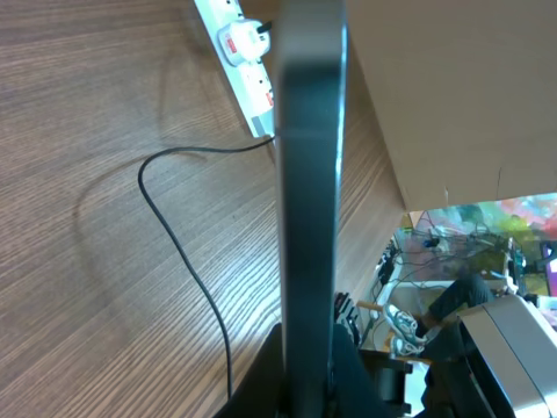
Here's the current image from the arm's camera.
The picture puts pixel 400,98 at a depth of eighty-two centimetres.
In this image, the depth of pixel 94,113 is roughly thirty-eight centimetres.
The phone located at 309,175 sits five centimetres from the camera.
